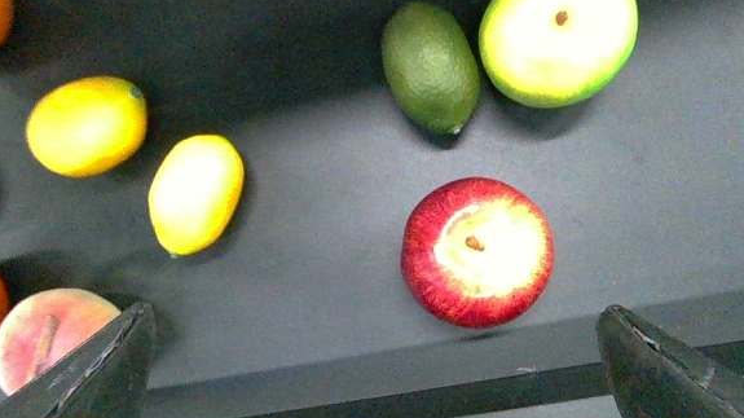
Q1. Of left or right, which half of the picture contains the yellow-orange fruit at pixel (86, 124)?
A. left B. right
A1. A.

Q2. Is the pixel column number of the lemon at pixel (194, 192) higher than that of the image's centre column?
A. no B. yes
A2. A.

Q3. If the camera had to face the yellow-orange fruit at pixel (86, 124) squarely, which way would it rotate, right or left?
A. left B. right
A3. A.

